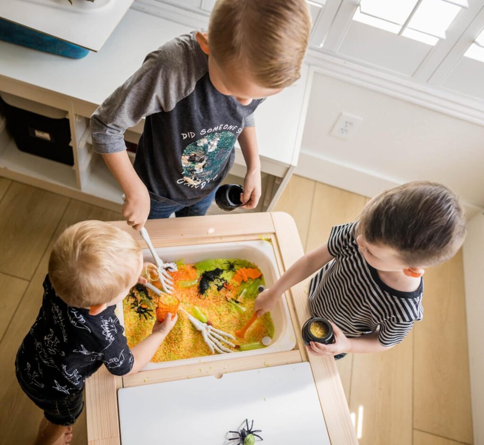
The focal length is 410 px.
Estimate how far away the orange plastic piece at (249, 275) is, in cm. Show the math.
Edges: (233, 279), (260, 271)
Actual size ≈ 7.5 cm
Size in the image = √((260 − 233)² + (279 − 271)²) = 28 px
Depth = focal length × actual size / size in the image = 410 × 7.5 / 28 = 109.8 cm
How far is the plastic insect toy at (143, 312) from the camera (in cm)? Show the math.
Edges: (136, 311), (152, 311)
Actual size ≈ 4.0 cm
Size in the image = 152 − 136 = 16 px
Depth = focal length × actual size / size in the image = 410 × 4.0 / 16 = 102.5 cm
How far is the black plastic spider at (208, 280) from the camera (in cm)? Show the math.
Edges: (221, 268), (199, 294)
Actual size ≈ 8.7 cm
Size in the image = √((221 − 199)² + (294 − 268)²) = 34 px
Depth = focal length × actual size / size in the image = 410 × 8.7 / 34 = 104.9 cm
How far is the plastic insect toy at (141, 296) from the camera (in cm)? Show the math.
Edges: (127, 296), (153, 296)
Actual size ≈ 6.4 cm
Size in the image = 153 − 127 = 26 px
Depth = focal length × actual size / size in the image = 410 × 6.4 / 26 = 100.9 cm
